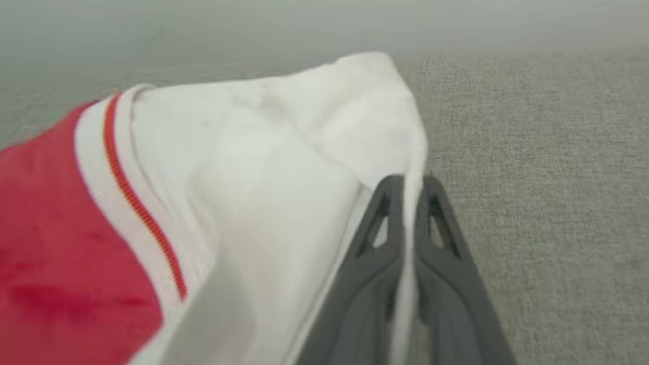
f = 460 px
Q: Let me know the depth of pixel [648, 8].
A) 33 centimeters
B) 23 centimeters
A: A)
Q: closer to camera: pixel [483, 1] or pixel [4, 56]?
A) pixel [483, 1]
B) pixel [4, 56]
A: A)
Q: Say the depth of pixel [471, 0].
A) 12 centimeters
B) 36 centimeters
C) 20 centimeters
D) 7 centimeters
A: B)
Q: What's the z-distance of pixel [352, 12] from the camera?
A) 40 centimeters
B) 17 centimeters
C) 26 centimeters
A: A)
Q: How far off is pixel [4, 56] from pixel [352, 12]?
A) 40 centimeters
B) 13 centimeters
C) 23 centimeters
D) 73 centimeters
A: A)
